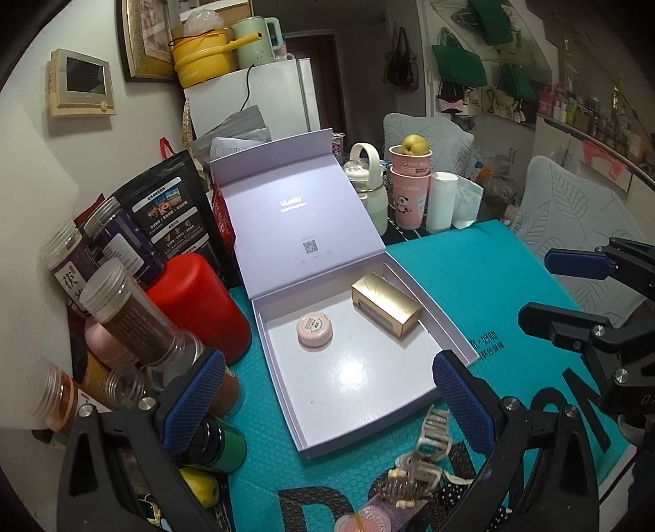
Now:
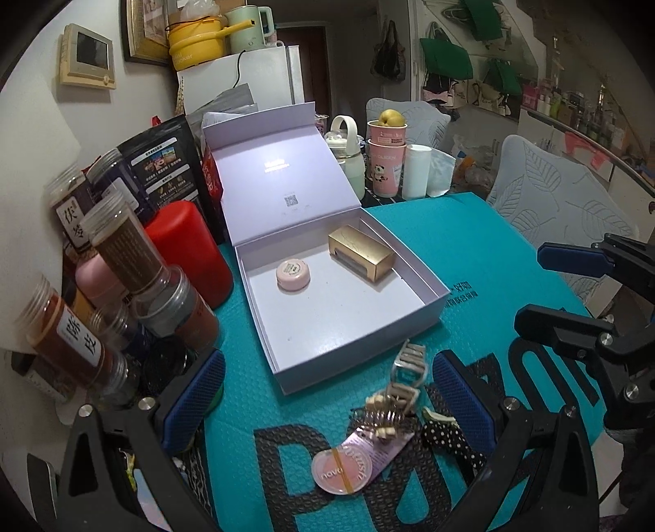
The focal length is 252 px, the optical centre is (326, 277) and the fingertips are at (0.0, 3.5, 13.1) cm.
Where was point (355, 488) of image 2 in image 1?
out of view
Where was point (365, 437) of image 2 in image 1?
[386, 501]
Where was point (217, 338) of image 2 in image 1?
[237, 399]
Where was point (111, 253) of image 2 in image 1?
[117, 332]
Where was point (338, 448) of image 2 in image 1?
[360, 512]
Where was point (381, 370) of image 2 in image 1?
[404, 435]
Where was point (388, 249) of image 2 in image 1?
[415, 301]
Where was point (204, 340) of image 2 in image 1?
[224, 403]
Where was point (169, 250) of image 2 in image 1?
[180, 315]
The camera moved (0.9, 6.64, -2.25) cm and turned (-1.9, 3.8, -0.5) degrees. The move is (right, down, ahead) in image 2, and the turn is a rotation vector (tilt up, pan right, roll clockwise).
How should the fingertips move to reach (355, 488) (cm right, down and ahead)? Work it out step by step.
In image 1: out of view, so can't triangulate
Depth ~ 16.4 cm
Right of the camera ~ 2.5 cm
Down from the camera ~ 18.7 cm
From the fingertips = (right, down, depth) - fingertips = (2.5, 18.7, 16.4) - (0.0, 3.5, 13.1) = (2.5, 15.2, 3.3) cm
Would the fingertips close on that exact spot? no
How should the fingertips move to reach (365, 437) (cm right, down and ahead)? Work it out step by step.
In image 1: (386, 501)
Lens distortion: too large to triangulate
Depth ~ 20.8 cm
Right of the camera ~ 3.8 cm
Down from the camera ~ 15.7 cm
From the fingertips = (right, down, depth) - fingertips = (3.8, 15.7, 20.8) - (0.0, 3.5, 13.1) = (3.8, 12.2, 7.7) cm
Would the fingertips close on that exact spot? no
